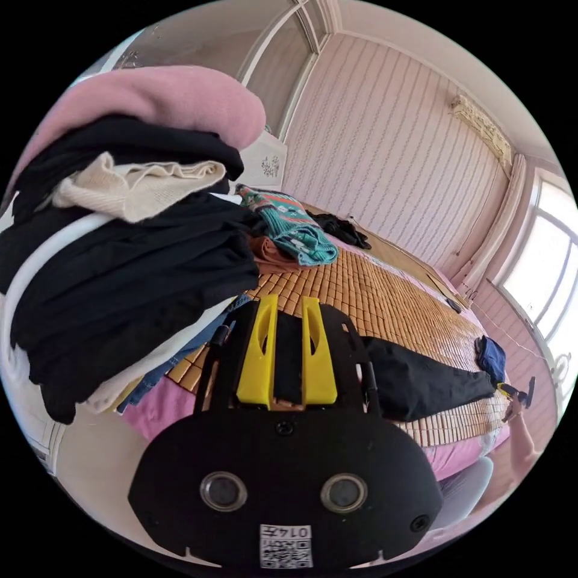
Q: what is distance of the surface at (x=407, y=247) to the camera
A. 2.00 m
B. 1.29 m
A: A. 2.00 m
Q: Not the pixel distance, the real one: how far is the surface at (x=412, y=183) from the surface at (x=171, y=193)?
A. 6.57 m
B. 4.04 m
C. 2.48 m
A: C. 2.48 m
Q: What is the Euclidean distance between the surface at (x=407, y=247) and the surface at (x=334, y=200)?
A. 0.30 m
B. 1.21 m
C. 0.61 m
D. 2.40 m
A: B. 1.21 m
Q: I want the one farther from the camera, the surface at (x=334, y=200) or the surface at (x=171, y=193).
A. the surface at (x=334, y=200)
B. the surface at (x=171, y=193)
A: A. the surface at (x=334, y=200)
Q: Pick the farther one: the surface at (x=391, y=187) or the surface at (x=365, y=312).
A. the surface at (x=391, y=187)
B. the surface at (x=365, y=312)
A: A. the surface at (x=391, y=187)
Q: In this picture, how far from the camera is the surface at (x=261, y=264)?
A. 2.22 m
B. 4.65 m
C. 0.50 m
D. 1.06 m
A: C. 0.50 m
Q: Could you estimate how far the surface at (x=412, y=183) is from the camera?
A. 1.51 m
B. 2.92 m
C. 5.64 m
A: A. 1.51 m
